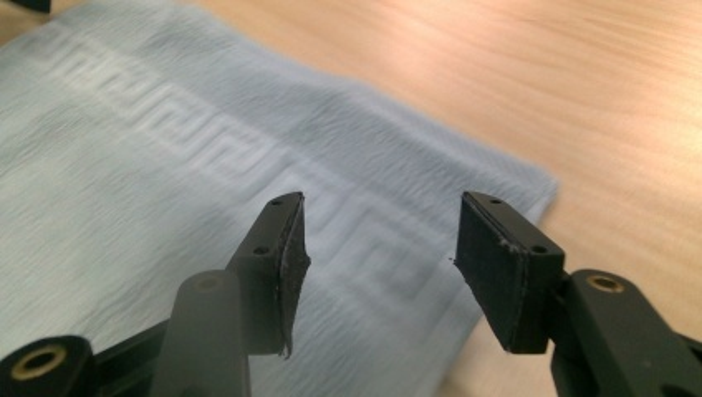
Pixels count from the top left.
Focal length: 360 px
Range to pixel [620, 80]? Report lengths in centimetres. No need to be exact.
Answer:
~18 cm
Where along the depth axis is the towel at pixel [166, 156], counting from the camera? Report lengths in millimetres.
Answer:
~182 mm
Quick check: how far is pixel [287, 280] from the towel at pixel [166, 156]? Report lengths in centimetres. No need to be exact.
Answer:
~14 cm
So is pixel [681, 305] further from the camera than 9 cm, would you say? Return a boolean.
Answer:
true
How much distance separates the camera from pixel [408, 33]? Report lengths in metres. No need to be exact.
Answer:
~0.22 m
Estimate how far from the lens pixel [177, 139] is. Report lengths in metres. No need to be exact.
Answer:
~0.19 m
